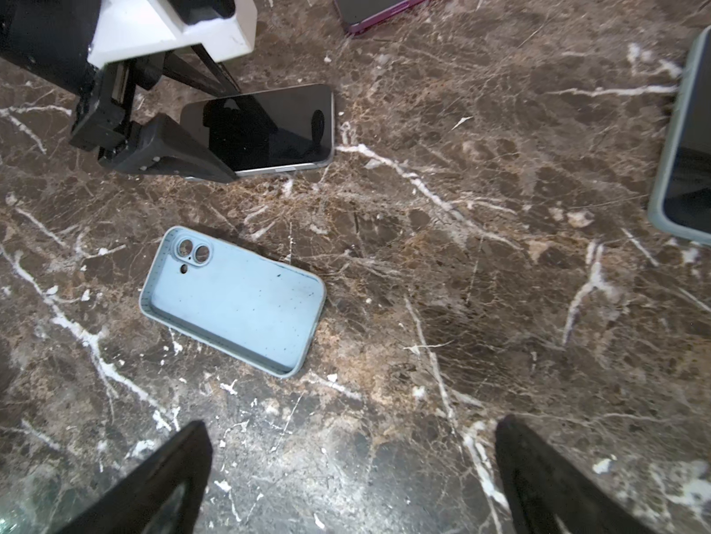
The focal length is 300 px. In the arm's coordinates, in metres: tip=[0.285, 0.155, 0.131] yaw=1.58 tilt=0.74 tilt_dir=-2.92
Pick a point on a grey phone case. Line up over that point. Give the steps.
Grey phone case: pixel (661, 221)
Where the gripper would land: (383, 386)
Offset right in the image ≈ 0.185 m
Offset up in the image ≈ 0.099 m
Image right, in the arm's axes = (cos(yaw), sin(yaw)) = (cos(1.58), sin(1.58)) = (-0.009, 1.000)
Image up, in the arm's axes = (-sin(yaw), cos(yaw)) = (-1.000, -0.009)
Move = offset right × image right + offset up × image up = 0.185 × (-0.009, 1.000) + 0.099 × (-1.000, -0.009) = (-0.101, 0.184) m
Target = tip + move = (0.285, 0.155) + (-0.101, 0.184) = (0.184, 0.339) m
Length of the move = √((-0.101)² + 0.184²) = 0.210 m
Lined up before moving (within 0.02 m)? 0.210 ≥ 0.02, so no
